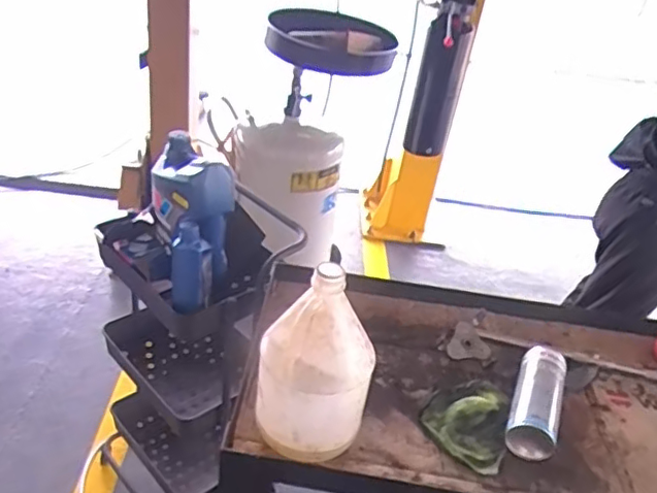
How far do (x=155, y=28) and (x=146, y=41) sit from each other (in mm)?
169

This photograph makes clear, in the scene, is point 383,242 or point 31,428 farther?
point 383,242

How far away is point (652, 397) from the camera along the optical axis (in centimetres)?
101.2

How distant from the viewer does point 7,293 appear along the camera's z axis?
7.290 ft

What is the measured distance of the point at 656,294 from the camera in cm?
160.2

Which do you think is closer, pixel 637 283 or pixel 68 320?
pixel 637 283

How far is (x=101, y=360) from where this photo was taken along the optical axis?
6.319ft

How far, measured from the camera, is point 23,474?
61.59 inches

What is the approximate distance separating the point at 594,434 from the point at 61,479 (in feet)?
4.379

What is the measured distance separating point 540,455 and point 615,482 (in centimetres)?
10.6

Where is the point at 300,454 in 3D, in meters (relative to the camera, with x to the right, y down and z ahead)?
(-0.037, 0.272, 0.778)

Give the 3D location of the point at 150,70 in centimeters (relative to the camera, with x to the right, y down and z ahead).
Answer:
(-68.1, -66.8, 230.4)

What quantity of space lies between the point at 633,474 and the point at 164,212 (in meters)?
0.910

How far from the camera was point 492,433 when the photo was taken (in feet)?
2.900

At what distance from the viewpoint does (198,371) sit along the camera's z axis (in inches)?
57.88

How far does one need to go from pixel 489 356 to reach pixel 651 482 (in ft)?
0.928

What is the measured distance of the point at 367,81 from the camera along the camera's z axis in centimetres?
251.0

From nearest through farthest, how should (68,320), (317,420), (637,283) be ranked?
(317,420) < (637,283) < (68,320)

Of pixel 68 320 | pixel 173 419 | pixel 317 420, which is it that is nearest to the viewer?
pixel 317 420

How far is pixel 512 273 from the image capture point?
264.1cm

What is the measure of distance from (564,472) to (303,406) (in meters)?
0.396

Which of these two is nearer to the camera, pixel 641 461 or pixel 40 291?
pixel 641 461

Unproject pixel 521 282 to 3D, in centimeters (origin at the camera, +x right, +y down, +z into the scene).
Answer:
(78.4, 15.0, 256.4)
